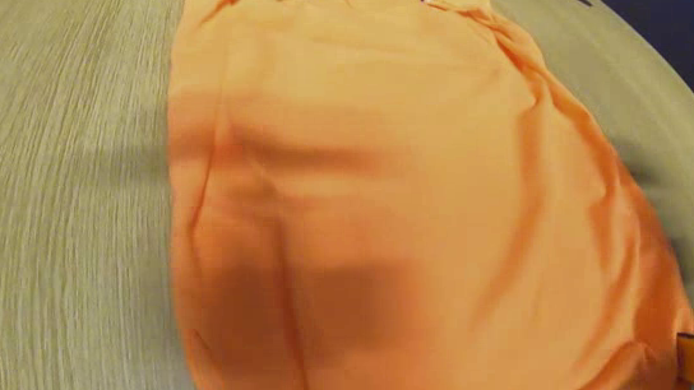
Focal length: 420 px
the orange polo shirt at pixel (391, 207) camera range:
19.8 cm.
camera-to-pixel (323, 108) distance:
22.3 cm.
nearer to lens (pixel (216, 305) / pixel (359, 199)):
Pixel (216, 305).
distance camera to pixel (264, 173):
19.4 cm.
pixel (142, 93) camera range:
21.4 cm.
